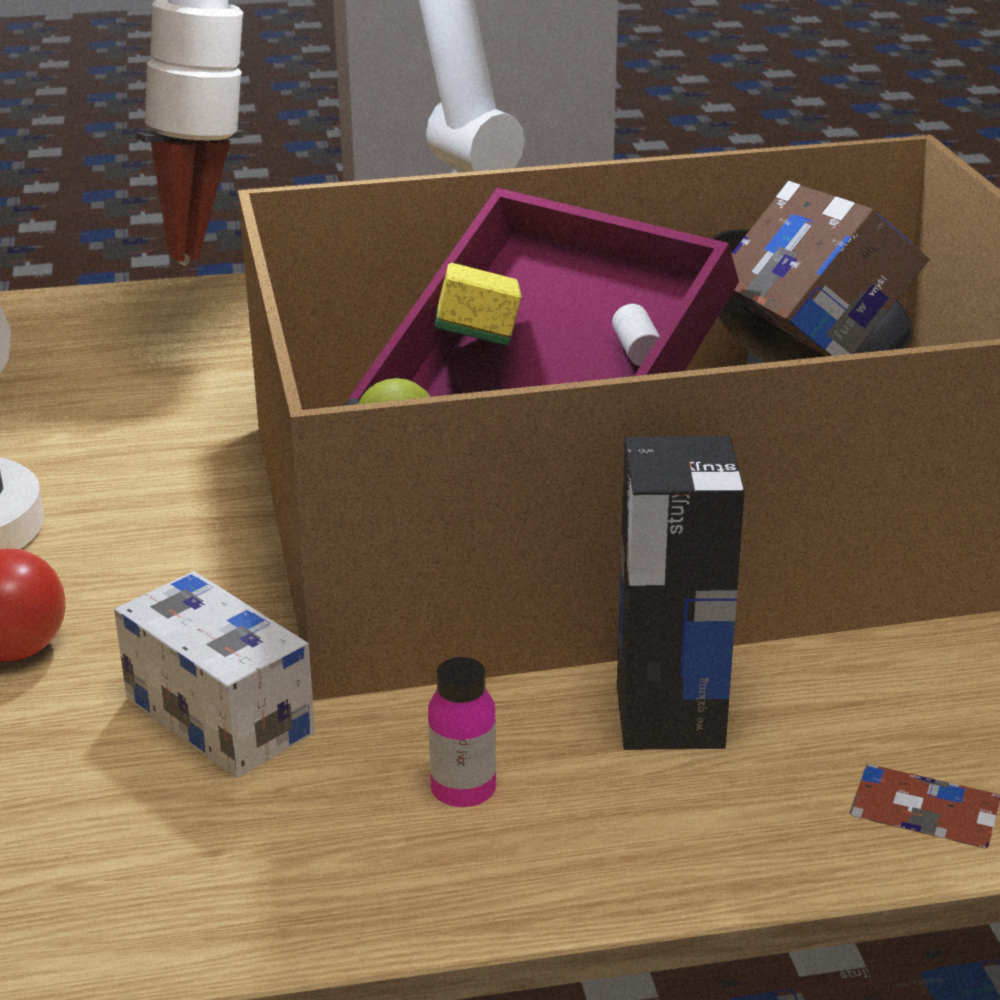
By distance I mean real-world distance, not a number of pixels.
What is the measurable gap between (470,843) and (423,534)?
0.677 ft

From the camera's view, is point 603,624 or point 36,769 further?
point 603,624

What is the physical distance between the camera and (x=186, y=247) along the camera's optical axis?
154.5cm

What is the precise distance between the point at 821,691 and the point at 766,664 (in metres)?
0.046

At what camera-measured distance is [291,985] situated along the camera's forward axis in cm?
100.1

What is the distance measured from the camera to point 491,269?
1.445 m

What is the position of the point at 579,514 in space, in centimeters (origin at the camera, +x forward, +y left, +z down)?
(119.6, -5.3, 1.0)

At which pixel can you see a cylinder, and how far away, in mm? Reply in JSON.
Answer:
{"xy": [635, 332], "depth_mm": 1313}

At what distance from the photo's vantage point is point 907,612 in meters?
1.297

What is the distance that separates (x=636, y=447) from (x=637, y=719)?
181 mm

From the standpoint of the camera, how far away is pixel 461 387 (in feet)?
4.534

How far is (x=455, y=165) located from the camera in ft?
5.521

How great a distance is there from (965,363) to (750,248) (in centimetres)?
25.9

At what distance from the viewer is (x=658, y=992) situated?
2047mm

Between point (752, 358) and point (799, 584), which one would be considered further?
point (752, 358)

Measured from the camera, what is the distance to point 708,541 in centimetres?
109.6

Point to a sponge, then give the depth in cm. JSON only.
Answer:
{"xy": [478, 304], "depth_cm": 131.4}

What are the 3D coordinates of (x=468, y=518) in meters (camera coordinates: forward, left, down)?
(1.179, 0.021, 0.012)

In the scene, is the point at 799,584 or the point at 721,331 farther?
the point at 721,331
